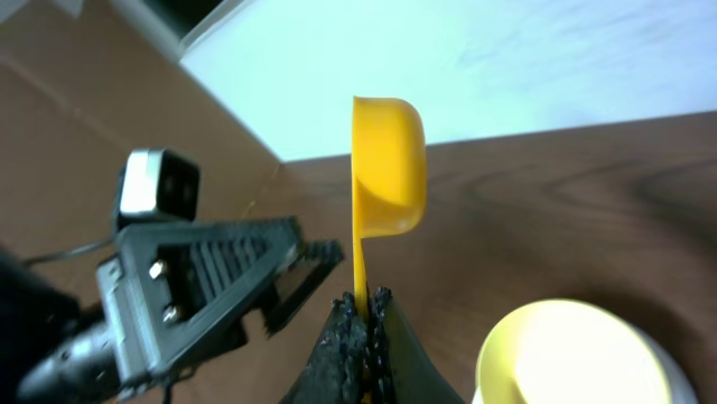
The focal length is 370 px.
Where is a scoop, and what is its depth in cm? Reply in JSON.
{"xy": [387, 144], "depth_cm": 13.8}
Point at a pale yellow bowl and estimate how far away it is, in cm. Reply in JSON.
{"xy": [566, 355], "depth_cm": 28.7}
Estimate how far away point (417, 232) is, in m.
0.539
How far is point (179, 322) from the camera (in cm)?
15.0
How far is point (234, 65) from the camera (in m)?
0.731
